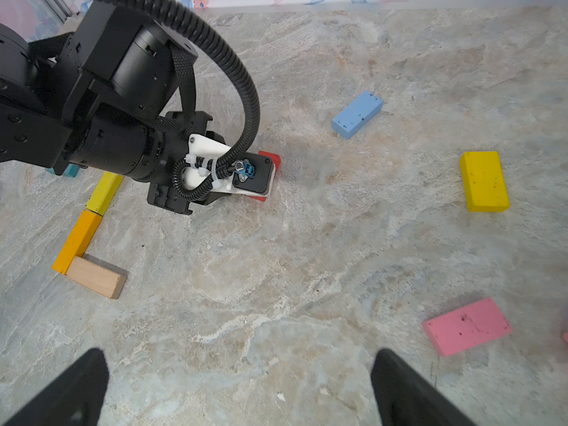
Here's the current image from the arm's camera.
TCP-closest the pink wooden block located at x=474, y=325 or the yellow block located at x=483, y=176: the pink wooden block
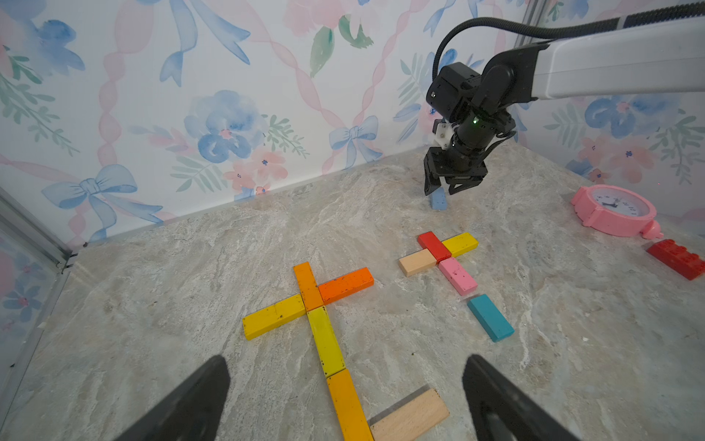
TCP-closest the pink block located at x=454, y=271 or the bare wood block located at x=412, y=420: the bare wood block
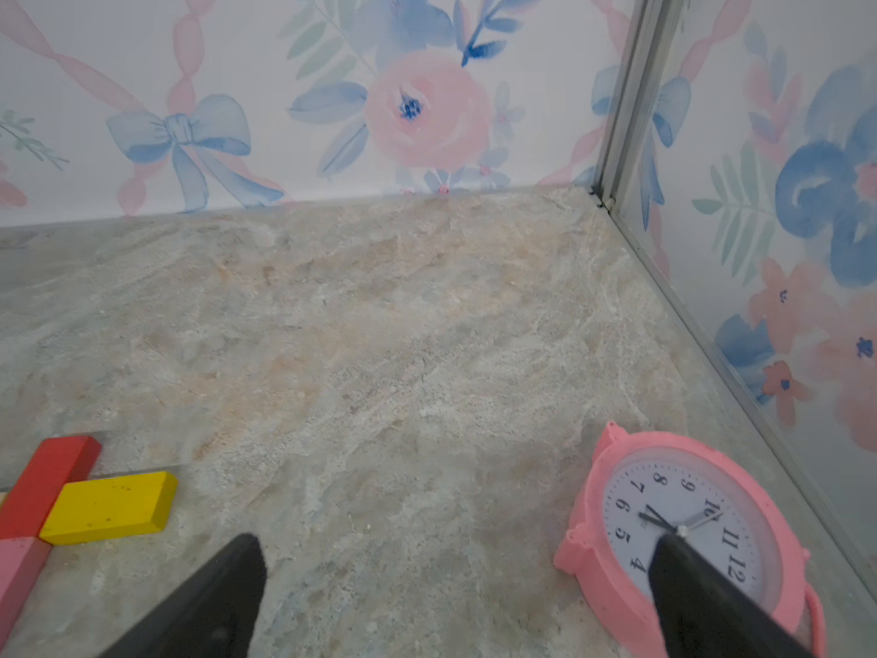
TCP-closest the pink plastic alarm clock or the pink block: the pink plastic alarm clock
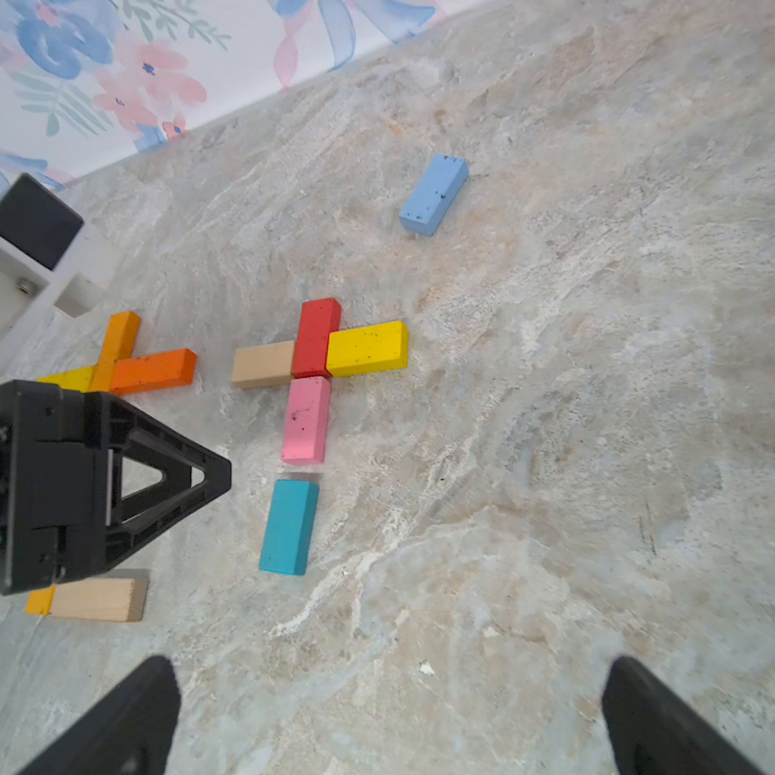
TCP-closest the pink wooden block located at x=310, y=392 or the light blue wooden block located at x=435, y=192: the pink wooden block
